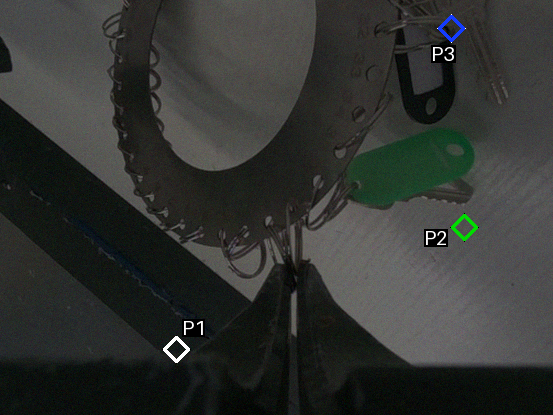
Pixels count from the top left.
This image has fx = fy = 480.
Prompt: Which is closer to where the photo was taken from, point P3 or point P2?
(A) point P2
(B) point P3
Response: B

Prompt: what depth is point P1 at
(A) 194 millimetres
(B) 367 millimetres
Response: B

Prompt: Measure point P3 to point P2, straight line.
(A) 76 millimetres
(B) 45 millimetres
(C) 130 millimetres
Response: A

